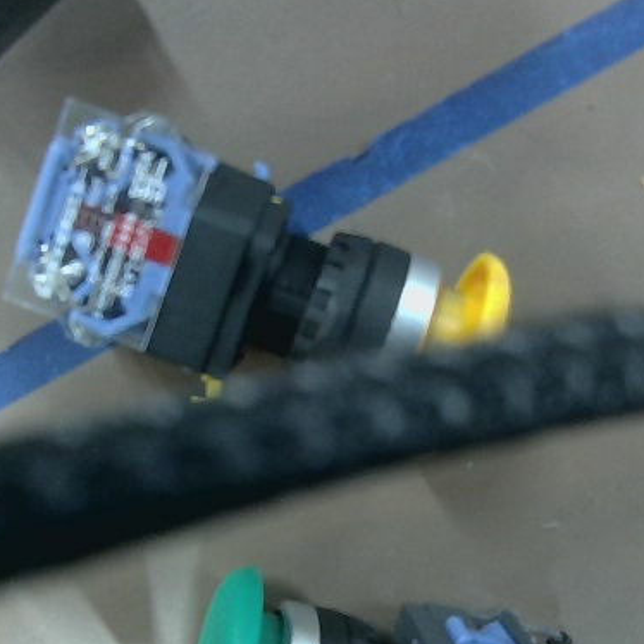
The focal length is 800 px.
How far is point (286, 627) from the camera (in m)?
0.14
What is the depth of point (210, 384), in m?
0.13
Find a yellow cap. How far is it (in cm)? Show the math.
Position in the image: (472, 312)
Edges: (441, 294), (509, 312)
Size in pixels = √((509 − 441)² + (312 − 294)²) = 70 px
Real size ≈ 1.1 cm
Distance from the camera = focal length × real size ÷ size in pixels = 800 × 1.1 ÷ 70 = 12.6 cm
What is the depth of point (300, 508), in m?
0.16
